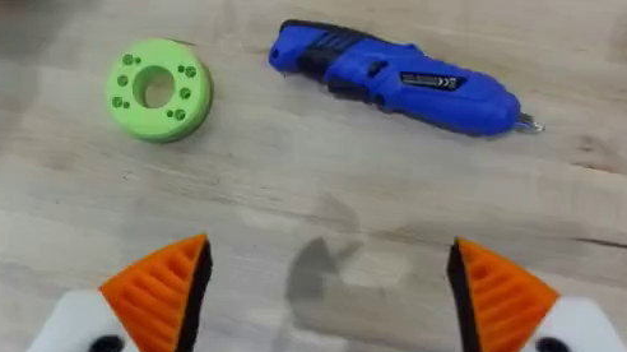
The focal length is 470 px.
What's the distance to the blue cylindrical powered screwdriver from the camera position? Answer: 36.6 centimetres, roughly.
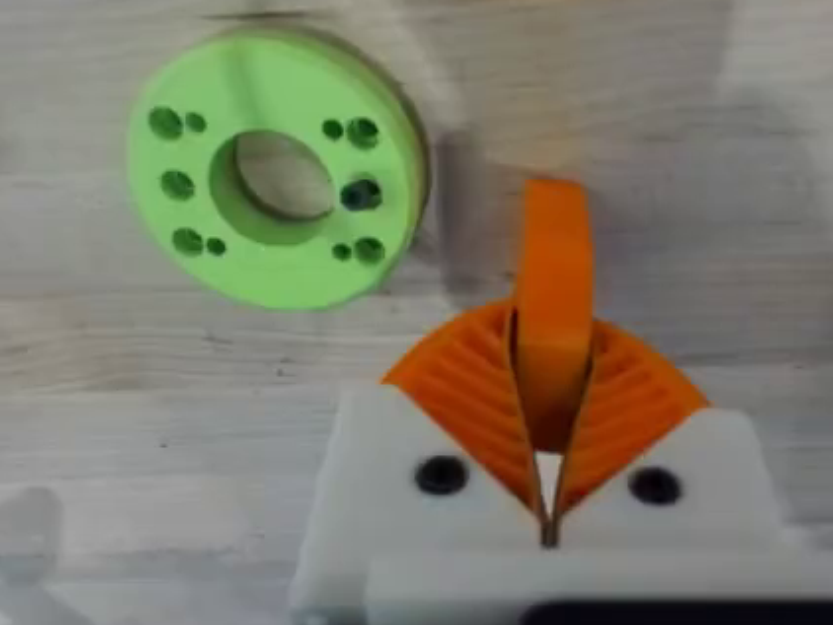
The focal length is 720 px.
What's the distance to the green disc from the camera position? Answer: 20.5 centimetres, roughly.
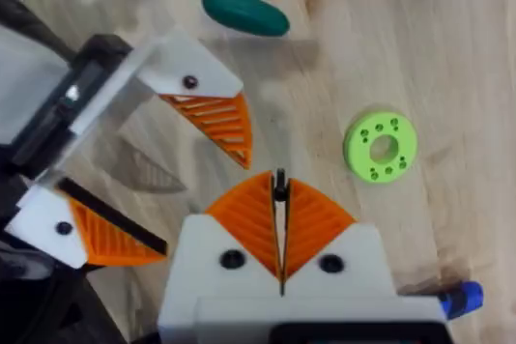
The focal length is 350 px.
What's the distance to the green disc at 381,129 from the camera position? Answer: 42.0 centimetres, roughly.
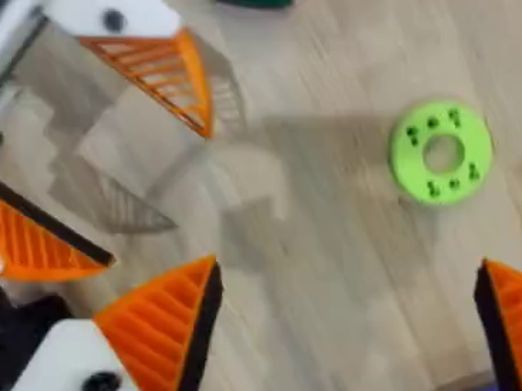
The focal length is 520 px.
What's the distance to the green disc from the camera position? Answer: 44.3 centimetres, roughly.
